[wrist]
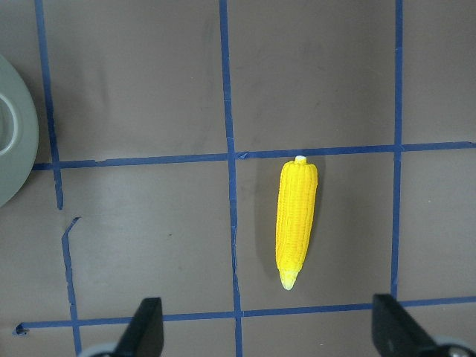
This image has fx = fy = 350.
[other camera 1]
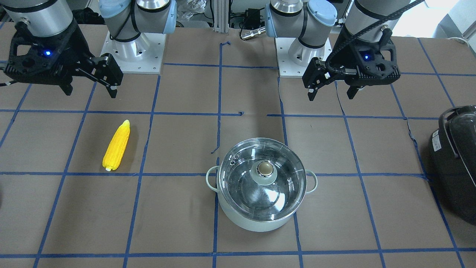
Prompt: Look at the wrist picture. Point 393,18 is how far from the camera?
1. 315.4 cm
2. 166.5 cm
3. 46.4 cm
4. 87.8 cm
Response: 3. 46.4 cm

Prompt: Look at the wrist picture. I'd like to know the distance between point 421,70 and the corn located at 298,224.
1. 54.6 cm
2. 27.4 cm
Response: 2. 27.4 cm

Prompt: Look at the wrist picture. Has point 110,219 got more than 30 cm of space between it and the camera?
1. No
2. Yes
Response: 2. Yes

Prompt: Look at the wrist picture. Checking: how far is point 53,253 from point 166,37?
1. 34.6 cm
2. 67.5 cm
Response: 1. 34.6 cm

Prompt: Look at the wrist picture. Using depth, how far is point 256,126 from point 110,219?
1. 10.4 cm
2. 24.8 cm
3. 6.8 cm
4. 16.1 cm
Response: 2. 24.8 cm

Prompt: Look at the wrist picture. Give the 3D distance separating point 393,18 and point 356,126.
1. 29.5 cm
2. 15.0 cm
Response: 2. 15.0 cm

